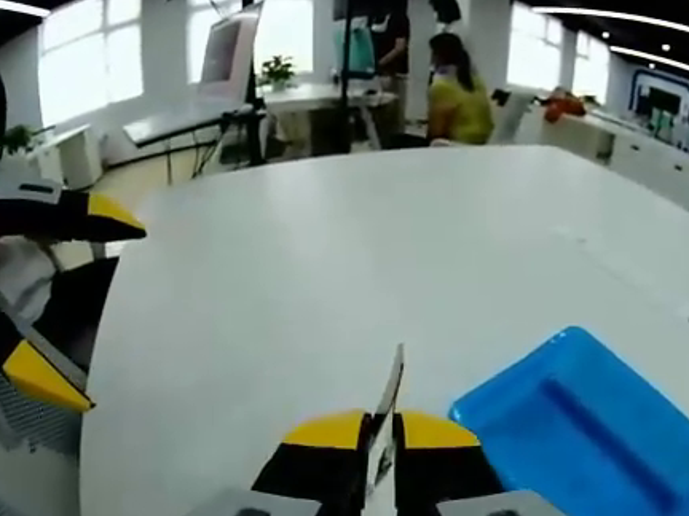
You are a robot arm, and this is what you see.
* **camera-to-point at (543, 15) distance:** 353 centimeters
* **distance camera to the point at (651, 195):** 58 centimeters
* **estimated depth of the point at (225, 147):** 200 centimeters
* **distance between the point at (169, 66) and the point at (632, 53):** 717 centimeters
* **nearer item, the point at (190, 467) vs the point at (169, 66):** The point at (190, 467)
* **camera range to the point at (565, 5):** 308 centimeters
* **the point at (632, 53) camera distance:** 333 centimeters
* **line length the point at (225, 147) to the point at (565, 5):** 504 centimeters
